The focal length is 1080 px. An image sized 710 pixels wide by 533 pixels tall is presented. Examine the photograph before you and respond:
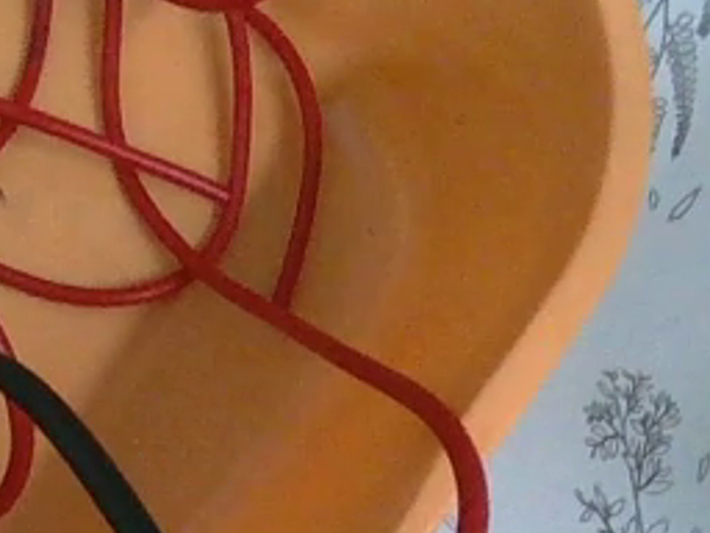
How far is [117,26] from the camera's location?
19.4 centimetres

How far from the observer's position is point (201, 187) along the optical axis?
18.7cm

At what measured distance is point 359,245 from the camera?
192 millimetres

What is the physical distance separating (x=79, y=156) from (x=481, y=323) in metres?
0.083

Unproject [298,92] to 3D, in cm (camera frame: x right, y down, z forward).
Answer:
(-1.1, -3.0, 19.6)

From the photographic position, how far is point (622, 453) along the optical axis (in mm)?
201

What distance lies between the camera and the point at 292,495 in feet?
0.552

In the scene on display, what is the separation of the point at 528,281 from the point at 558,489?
2.73 inches

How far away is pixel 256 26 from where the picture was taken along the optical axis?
199 millimetres

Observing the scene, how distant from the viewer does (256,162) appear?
0.195 meters

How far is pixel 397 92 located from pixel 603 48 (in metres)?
0.048

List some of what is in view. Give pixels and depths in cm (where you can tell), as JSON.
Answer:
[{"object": "red cable", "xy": [478, 512]}, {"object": "orange tray", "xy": [492, 81], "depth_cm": 16.2}]

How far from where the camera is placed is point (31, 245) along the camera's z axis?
0.600 ft

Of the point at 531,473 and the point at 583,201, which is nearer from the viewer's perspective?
the point at 583,201

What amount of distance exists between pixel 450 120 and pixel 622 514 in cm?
7.8

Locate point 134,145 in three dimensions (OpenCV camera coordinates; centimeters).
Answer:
(-3.9, -2.1, 19.2)

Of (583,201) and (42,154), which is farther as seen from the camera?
(42,154)
